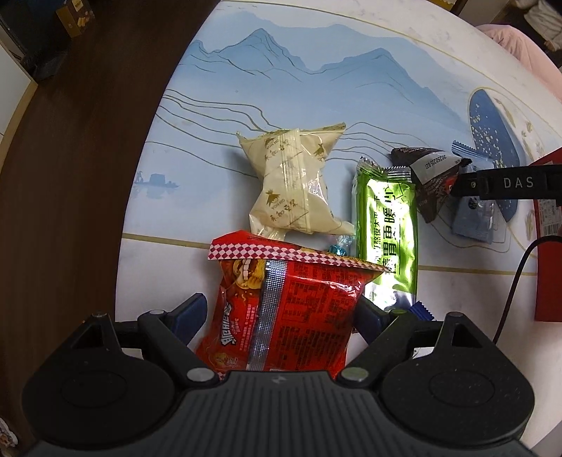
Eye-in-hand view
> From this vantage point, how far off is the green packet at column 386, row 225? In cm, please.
approximately 17 cm
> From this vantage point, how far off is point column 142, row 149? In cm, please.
approximately 18 cm
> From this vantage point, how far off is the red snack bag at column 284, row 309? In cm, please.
approximately 13 cm
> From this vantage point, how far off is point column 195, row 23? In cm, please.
approximately 20 cm
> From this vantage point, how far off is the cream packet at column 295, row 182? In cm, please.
approximately 14 cm
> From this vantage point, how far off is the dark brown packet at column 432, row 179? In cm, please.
approximately 17 cm
